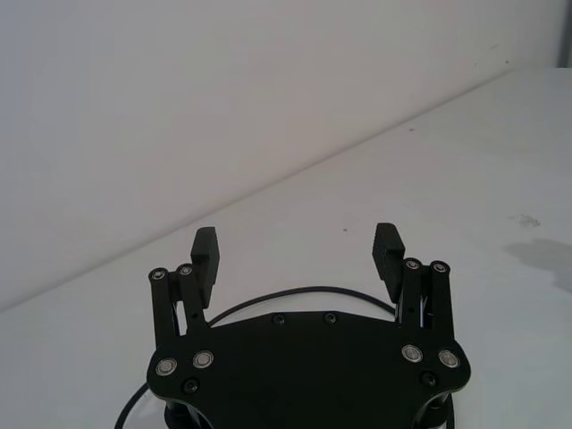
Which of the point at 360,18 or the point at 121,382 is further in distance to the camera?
the point at 360,18

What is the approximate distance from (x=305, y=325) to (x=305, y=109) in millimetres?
443

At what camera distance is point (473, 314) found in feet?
0.901

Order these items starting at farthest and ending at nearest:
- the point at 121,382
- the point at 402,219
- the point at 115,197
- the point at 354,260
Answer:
the point at 115,197 > the point at 402,219 > the point at 354,260 > the point at 121,382

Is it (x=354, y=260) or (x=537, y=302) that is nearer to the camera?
(x=537, y=302)

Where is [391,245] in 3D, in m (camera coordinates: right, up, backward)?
(0.046, -0.012, -0.155)

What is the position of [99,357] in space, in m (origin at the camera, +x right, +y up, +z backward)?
(-0.176, -0.131, -0.329)

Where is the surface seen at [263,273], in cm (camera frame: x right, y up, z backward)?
(-2.4, -5.7, -37.2)

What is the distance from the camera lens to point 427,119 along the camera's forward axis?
23.10 inches

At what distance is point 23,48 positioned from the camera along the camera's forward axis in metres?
0.331

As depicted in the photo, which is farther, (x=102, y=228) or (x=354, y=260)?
(x=102, y=228)

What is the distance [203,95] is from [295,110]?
0.444 feet

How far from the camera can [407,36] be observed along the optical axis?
53.4 cm

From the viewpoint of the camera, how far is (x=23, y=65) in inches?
13.26

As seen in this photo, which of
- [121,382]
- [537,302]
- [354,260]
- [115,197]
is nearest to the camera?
[537,302]

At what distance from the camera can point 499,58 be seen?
2.137 ft

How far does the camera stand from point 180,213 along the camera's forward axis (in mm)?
488

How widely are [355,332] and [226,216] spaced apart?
39.0cm

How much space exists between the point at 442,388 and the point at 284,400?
42 millimetres

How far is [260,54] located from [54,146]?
0.261m

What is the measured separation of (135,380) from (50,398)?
0.262ft

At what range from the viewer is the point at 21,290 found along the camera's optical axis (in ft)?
1.417

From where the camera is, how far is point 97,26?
0.350 metres
